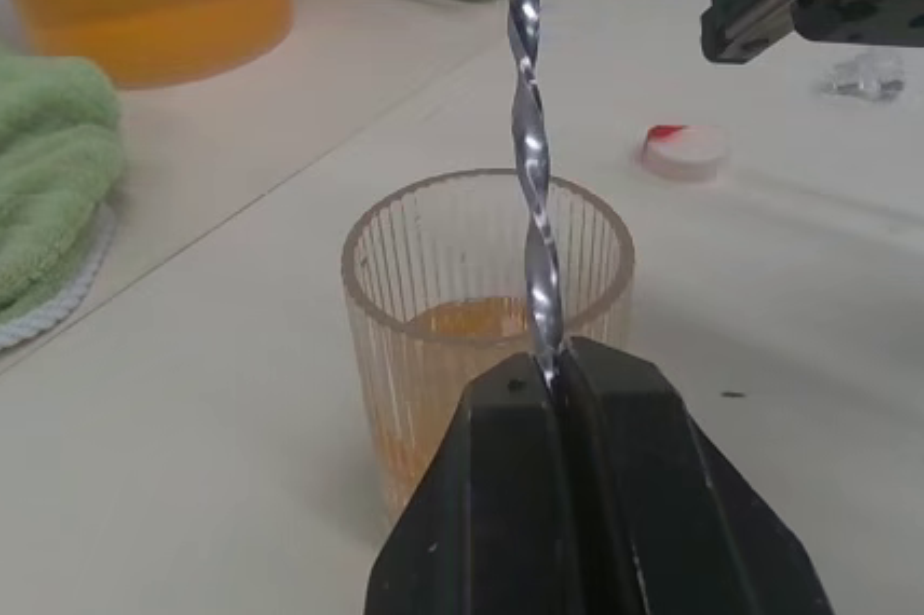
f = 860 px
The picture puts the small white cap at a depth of 0.382 m.
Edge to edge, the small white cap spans 0.038 m.
